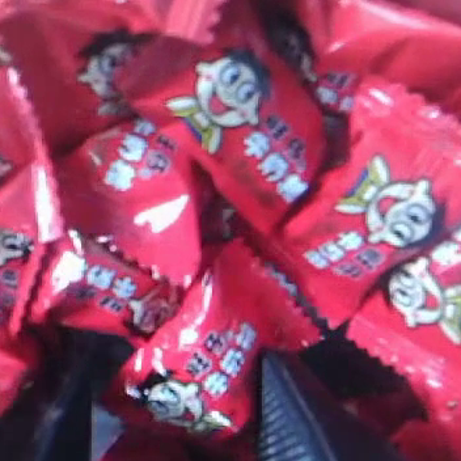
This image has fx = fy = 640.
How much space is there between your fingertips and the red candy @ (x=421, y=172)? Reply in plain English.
About 2.3 in straight-line.
